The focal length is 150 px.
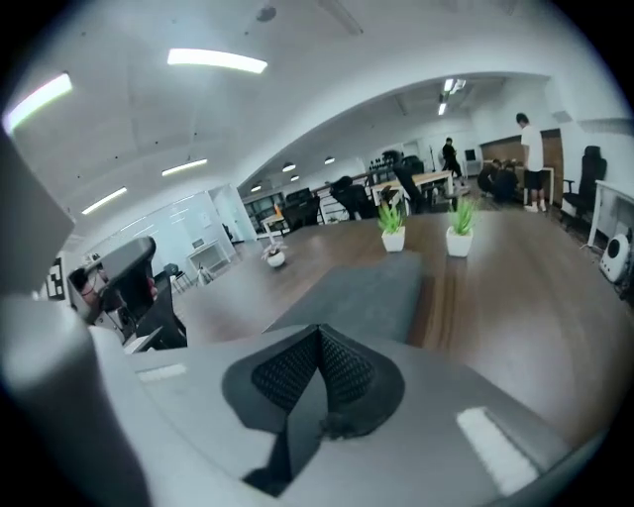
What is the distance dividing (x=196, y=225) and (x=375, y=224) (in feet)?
16.167

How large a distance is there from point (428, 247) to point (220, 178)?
5.758 metres

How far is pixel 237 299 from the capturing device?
0.391 meters

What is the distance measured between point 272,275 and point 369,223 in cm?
45.1

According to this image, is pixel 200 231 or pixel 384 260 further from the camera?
pixel 200 231

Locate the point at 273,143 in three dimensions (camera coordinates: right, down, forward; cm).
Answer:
(-102.9, -250.5, 294.0)

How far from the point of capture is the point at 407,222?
1.620 feet

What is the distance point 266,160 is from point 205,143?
2.192 metres

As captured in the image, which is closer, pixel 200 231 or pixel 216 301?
pixel 216 301

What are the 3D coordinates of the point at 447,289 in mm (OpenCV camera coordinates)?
(212, 64, 194)

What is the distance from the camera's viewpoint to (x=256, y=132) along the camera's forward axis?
2977mm

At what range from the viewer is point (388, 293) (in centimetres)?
23.1

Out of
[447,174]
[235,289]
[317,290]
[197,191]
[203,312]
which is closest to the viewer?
[317,290]

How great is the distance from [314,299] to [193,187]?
209.15 inches

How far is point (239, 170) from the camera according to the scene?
412.0 cm

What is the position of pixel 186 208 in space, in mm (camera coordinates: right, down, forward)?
(-3811, -1220, 3388)

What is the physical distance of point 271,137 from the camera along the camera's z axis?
9.412ft

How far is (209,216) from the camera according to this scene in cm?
400.1

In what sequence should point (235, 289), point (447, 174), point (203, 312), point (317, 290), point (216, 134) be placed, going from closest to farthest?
1. point (317, 290)
2. point (203, 312)
3. point (235, 289)
4. point (447, 174)
5. point (216, 134)

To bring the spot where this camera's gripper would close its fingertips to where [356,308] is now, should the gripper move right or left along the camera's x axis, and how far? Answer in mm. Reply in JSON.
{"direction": "right", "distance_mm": 69}

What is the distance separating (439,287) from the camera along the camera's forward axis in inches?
8.09

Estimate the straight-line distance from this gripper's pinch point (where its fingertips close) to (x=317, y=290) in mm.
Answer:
206

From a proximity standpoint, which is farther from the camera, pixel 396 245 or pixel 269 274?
pixel 269 274

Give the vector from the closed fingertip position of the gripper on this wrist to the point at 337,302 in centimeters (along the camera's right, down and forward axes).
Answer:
(4.2, 4.2, 15.3)

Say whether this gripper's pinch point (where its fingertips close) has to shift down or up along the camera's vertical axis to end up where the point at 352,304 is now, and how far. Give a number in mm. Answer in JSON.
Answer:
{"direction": "down", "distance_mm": 39}

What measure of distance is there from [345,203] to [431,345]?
72.48 inches

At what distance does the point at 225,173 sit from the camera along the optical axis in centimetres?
426.0
